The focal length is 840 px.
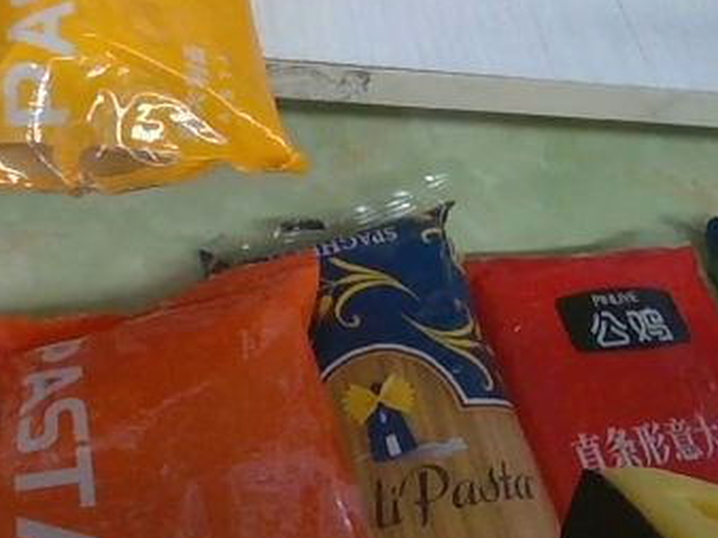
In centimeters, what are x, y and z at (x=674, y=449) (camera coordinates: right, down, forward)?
(8.6, 4.9, 25.0)

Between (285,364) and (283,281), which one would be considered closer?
(285,364)

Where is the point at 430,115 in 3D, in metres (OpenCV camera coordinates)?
(0.028, -0.061, 0.337)

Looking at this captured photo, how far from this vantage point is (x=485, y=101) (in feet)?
0.877

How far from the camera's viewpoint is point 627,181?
346mm

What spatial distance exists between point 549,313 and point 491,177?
7.7cm

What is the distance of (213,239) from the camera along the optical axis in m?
0.279

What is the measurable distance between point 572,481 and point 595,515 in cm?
15.4

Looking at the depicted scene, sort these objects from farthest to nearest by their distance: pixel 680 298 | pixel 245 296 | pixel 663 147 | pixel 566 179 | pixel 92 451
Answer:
pixel 663 147, pixel 566 179, pixel 680 298, pixel 245 296, pixel 92 451

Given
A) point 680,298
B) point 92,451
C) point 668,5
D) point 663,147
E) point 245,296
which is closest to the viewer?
point 92,451

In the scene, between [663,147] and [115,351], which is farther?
[663,147]

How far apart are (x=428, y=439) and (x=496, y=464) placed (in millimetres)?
18

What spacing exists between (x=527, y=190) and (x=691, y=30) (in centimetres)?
7.8

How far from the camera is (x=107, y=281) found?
0.851 ft

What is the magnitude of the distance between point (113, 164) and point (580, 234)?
19.5cm

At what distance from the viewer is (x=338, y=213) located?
0.981 ft

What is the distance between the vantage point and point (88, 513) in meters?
0.164

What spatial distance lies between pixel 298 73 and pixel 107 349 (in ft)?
0.337

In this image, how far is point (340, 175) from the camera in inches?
12.13

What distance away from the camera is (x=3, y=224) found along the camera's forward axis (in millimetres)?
259

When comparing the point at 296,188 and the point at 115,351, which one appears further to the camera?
the point at 296,188

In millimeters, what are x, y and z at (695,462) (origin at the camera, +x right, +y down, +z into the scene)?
(91, 52, 249)

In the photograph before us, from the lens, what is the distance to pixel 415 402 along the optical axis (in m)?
0.229
